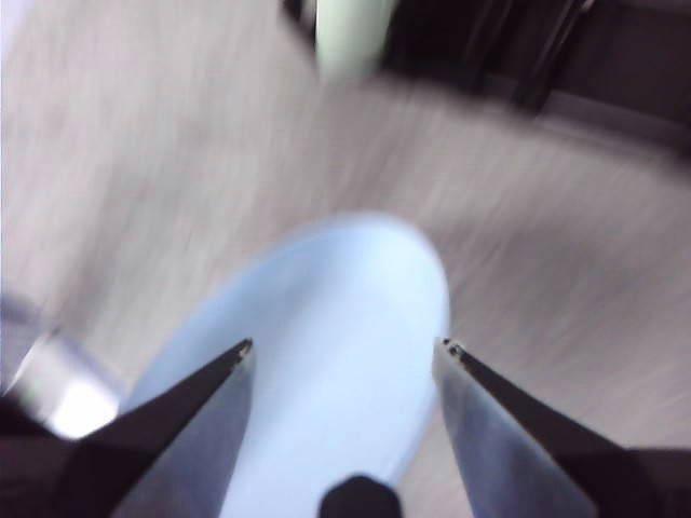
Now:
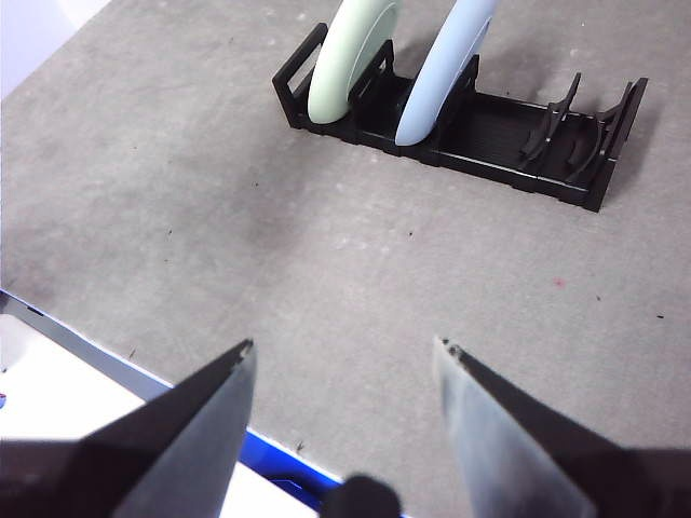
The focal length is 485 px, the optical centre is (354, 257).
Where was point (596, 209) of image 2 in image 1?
out of view
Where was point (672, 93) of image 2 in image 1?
out of view
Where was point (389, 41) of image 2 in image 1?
out of view
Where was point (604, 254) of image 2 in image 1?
out of view
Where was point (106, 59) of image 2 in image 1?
out of view
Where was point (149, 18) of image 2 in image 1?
out of view
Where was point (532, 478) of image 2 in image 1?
on the gripper
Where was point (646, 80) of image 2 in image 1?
out of view
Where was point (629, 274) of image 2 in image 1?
out of view
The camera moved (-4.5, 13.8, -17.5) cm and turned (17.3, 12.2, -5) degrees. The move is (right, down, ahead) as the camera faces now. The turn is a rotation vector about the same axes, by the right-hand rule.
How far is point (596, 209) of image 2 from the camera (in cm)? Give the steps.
In image 1: out of view, so can't triangulate
Estimated depth ~ 50.6 cm
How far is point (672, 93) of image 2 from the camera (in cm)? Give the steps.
In image 1: out of view, so can't triangulate
Estimated depth ~ 56.6 cm
